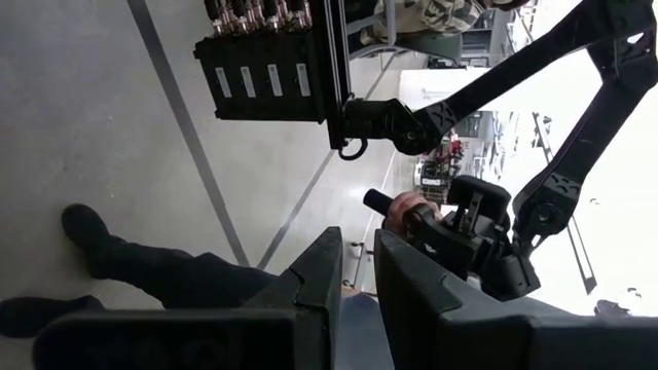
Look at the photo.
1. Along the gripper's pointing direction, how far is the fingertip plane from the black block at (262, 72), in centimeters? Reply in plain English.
In the pointing direction, the distance still to close between the jaws and the black block at (262, 72) is 38.9 centimeters.
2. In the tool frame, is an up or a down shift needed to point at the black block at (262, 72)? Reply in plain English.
In the gripper's frame, the vertical direction toward the black block at (262, 72) is up.
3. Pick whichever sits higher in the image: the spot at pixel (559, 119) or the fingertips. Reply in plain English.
In the image, the spot at pixel (559, 119) appears higher than the fingertips.
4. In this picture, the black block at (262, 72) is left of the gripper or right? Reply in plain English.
Aligning the TCP with the black block at (262, 72) requires a shift to the left.
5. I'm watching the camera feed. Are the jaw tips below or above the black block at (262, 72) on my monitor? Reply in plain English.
The jaw tips appear below the black block at (262, 72) in the image.
